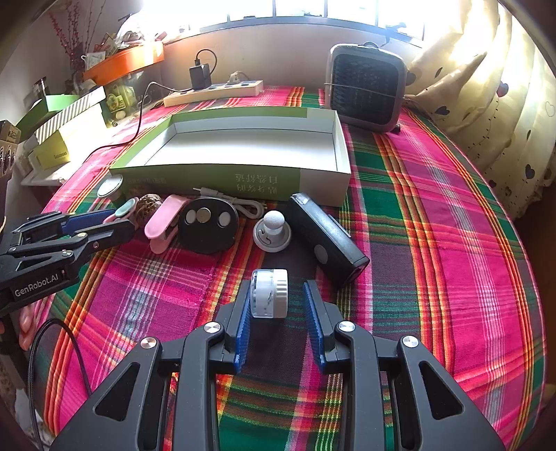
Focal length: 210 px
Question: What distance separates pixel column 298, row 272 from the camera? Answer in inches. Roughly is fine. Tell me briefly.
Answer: Depth: 5 inches.

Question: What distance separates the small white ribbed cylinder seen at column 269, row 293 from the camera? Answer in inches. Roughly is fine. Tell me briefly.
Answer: Depth: 4 inches.

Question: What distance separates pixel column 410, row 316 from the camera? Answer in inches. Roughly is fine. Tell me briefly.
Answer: Depth: 4 inches.

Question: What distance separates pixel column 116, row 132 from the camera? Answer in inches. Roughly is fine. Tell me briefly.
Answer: Depth: 14 inches.

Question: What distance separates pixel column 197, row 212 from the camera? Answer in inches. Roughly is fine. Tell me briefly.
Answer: Depth: 5 inches.

